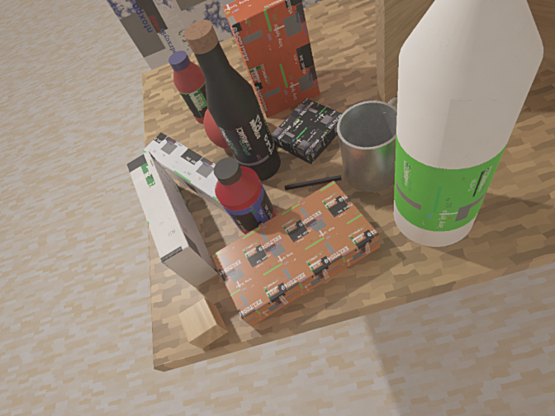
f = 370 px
<question>Next, the distance between the box located at (170, 221) and the bottle located at (242, 195). Reply in plain English.</question>
<answer>The distance separating the box located at (170, 221) and the bottle located at (242, 195) is roughly 92 millimetres.</answer>
<question>Next, the distance between the surface at (453, 133) and the surface at (335, 153). Reply in plain English.</question>
<answer>The distance separating the surface at (453, 133) and the surface at (335, 153) is roughly 268 millimetres.</answer>
<question>Next, the distance between the surface at (533, 2) and the surface at (259, 185). Reply in plain English.</question>
<answer>The distance separating the surface at (533, 2) and the surface at (259, 185) is roughly 497 millimetres.</answer>
<question>Next, the distance between the surface at (429, 326) and the surface at (92, 398). Reply in plain English.</question>
<answer>The distance separating the surface at (429, 326) and the surface at (92, 398) is roughly 1229 millimetres.</answer>
<question>The surface at (429, 326) vs the surface at (238, 216), which is nearer the lens? Reply in plain English.</question>
<answer>Checking the surface at (429, 326) against the surface at (238, 216), the one with less depth is the surface at (238, 216).</answer>
<question>Tell me the distance from the camera to the bottle located at (242, 195). Reply in plain English.</question>
<answer>In camera coordinates, the bottle located at (242, 195) has a depth of 430 millimetres.</answer>
